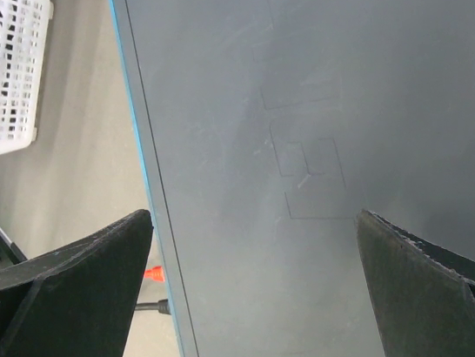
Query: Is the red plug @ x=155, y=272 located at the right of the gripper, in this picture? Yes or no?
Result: no
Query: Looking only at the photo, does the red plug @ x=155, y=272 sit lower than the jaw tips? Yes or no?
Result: yes
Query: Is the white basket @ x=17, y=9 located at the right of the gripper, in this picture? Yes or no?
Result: no
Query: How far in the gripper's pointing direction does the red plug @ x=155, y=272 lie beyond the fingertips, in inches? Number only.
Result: 1.6
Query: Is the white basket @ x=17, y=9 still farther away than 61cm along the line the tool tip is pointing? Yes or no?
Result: no
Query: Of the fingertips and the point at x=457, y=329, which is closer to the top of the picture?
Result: the fingertips
